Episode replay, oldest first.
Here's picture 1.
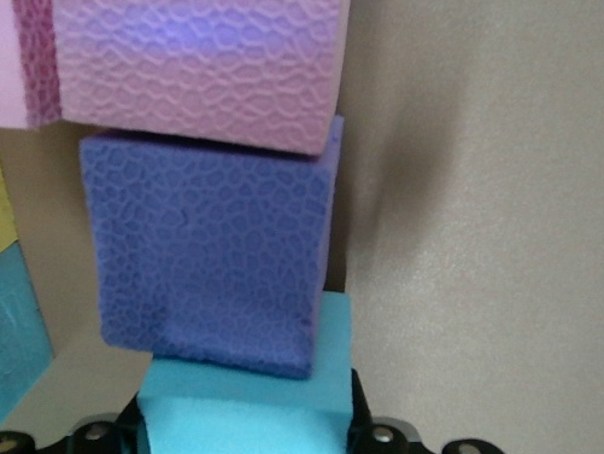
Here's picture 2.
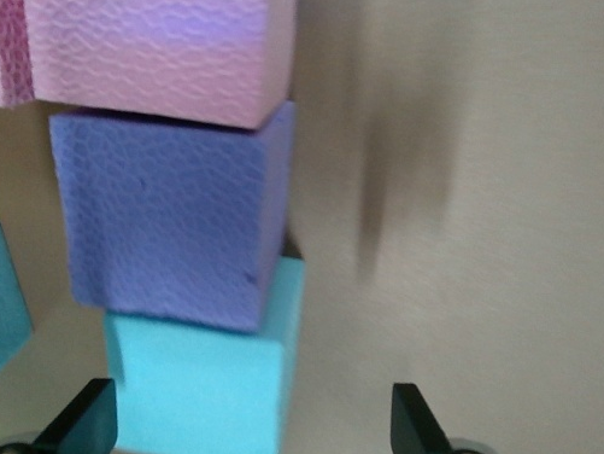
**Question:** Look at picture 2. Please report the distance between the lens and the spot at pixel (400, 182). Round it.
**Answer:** Looks like 0.18 m.

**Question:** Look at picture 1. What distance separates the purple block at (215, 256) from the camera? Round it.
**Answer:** Approximately 0.11 m.

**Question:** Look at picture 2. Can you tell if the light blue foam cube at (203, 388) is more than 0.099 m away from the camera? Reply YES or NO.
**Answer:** YES

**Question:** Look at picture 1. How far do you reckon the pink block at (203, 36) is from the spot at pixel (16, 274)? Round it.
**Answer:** 0.15 m

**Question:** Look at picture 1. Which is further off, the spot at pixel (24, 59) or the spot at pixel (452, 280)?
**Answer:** The spot at pixel (452, 280) sits farther back.

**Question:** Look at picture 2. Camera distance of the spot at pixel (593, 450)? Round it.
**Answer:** The depth is 0.21 m.

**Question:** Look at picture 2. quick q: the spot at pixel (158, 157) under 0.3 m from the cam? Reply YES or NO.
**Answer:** YES

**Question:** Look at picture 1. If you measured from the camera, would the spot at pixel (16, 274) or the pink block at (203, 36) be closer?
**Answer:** Going with the pink block at (203, 36).

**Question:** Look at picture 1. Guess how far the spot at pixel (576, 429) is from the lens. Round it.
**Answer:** 0.19 m.

